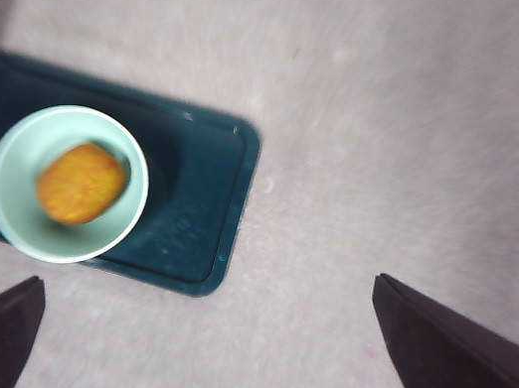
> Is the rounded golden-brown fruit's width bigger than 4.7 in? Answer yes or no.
No.
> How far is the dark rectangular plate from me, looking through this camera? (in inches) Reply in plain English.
Close to 15.9 in.
